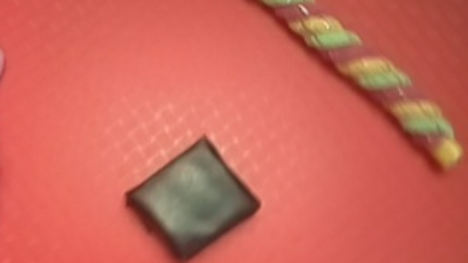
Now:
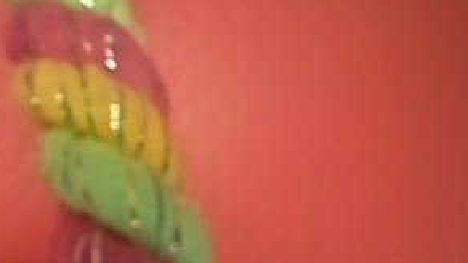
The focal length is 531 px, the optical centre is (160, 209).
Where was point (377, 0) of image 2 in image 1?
[450, 34]
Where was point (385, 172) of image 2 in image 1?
[451, 133]
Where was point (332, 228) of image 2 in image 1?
[415, 161]
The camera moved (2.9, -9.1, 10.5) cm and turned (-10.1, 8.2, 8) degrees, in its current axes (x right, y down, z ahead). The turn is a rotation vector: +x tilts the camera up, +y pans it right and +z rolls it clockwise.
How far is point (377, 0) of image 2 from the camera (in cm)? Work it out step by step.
In image 1: (450, 34)
Lens distortion: too large to triangulate
Depth by eye ≈ 15.9 cm
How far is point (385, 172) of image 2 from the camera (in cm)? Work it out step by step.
In image 1: (451, 133)
Lens distortion: too large to triangulate
Depth by eye ≈ 16.3 cm
